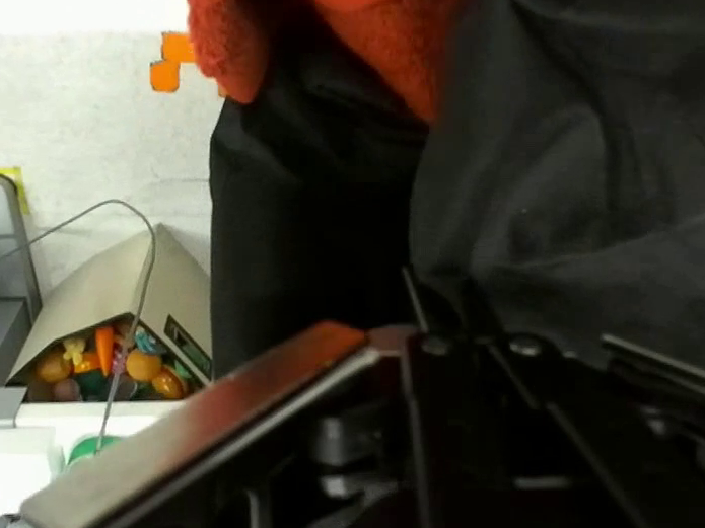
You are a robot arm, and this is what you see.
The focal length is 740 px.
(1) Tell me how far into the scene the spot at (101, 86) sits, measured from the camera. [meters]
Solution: 1.2 metres
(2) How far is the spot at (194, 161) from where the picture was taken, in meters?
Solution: 1.3 metres
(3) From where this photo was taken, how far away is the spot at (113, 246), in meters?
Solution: 1.3 metres
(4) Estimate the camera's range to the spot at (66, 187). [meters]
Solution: 1.3 metres
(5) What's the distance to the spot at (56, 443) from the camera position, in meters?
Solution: 0.7 metres
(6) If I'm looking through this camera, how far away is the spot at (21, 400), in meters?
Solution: 0.8 metres
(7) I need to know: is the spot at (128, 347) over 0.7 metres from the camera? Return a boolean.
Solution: true
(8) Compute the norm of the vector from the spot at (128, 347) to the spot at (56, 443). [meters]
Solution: 0.5 metres
